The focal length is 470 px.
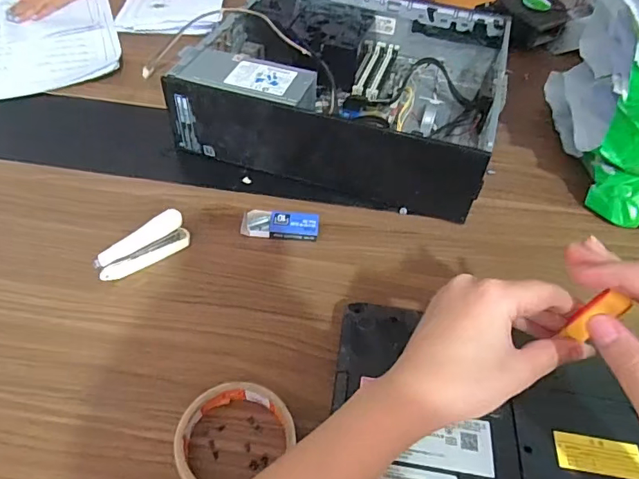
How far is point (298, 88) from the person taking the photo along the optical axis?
528 millimetres

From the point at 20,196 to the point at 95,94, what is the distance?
209 mm

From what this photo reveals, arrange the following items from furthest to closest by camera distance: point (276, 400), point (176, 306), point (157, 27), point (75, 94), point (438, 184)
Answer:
point (157, 27), point (75, 94), point (438, 184), point (176, 306), point (276, 400)

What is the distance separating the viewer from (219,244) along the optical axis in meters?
0.49

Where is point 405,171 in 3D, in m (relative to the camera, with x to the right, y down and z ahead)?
(0.094, -0.074, 0.516)

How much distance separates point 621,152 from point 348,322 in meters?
0.35

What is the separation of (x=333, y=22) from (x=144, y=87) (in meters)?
0.29

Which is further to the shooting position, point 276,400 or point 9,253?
point 9,253

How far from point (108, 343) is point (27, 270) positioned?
5.25 inches

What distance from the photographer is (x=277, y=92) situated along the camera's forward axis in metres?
0.52

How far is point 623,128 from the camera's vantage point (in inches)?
19.49

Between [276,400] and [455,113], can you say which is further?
[455,113]

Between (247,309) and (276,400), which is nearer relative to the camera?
(276,400)

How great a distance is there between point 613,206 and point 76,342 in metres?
0.58

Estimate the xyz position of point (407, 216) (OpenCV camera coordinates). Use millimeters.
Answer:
(100, -27, 543)

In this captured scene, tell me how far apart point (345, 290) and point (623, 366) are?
0.26 meters

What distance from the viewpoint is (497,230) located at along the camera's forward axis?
546 millimetres

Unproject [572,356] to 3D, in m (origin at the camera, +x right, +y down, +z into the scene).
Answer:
(0.148, 0.069, 0.280)

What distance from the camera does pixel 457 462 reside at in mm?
333

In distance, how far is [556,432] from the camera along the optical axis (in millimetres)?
350

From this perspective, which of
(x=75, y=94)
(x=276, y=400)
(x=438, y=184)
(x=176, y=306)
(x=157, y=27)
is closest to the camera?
(x=276, y=400)

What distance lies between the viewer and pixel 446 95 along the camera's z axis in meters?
0.70

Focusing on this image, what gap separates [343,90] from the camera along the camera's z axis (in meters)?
0.66
